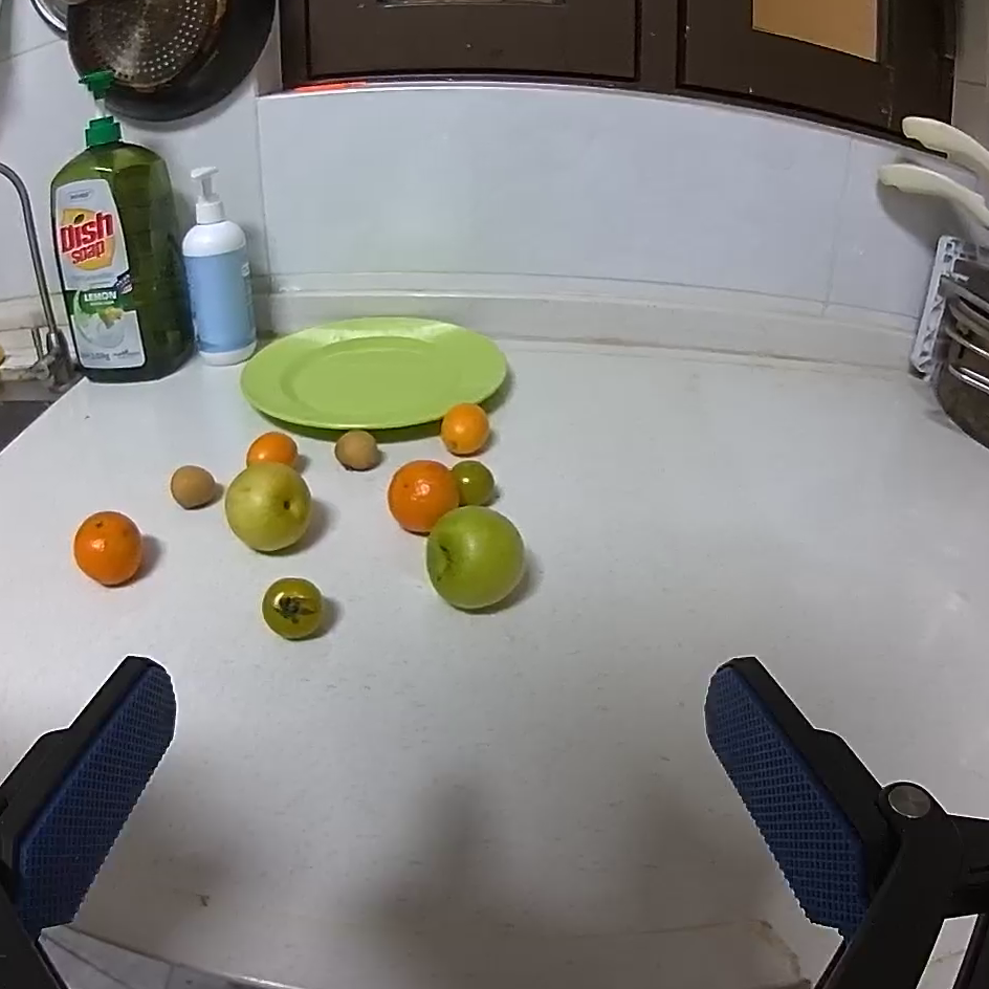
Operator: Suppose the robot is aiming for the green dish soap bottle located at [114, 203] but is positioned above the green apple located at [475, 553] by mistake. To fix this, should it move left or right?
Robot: left
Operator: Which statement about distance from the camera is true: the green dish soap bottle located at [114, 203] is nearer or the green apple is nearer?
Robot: the green apple is nearer
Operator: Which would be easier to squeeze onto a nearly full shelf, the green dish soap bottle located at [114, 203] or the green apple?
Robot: the green apple
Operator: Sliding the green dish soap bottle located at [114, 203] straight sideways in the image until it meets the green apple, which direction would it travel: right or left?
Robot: right
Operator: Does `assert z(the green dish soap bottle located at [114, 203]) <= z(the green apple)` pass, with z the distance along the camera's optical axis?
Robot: no
